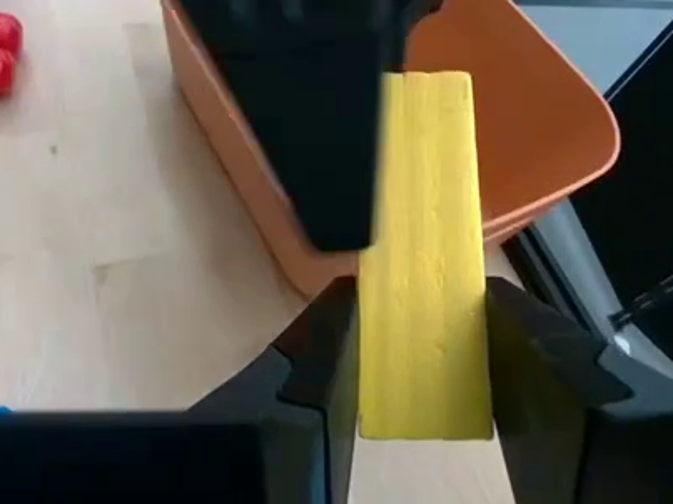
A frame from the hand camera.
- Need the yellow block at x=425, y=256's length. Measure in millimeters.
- 70 mm
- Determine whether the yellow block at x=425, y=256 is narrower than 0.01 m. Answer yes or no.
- no
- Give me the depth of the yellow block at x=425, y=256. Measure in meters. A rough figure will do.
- 0.10 m
